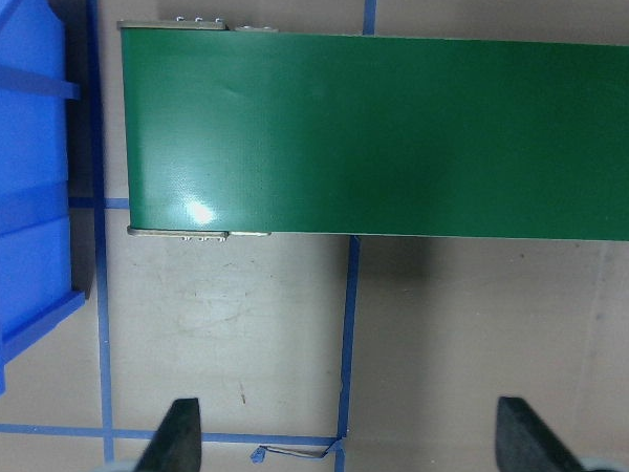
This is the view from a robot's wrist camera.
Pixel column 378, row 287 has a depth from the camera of 47.0 centimeters.
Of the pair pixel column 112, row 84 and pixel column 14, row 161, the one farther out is pixel column 112, row 84.
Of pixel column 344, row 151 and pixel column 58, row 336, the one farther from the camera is pixel column 58, row 336.
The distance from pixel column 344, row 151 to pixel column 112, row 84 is 22.0 centimeters.
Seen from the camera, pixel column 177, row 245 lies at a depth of 46.0 centimeters.
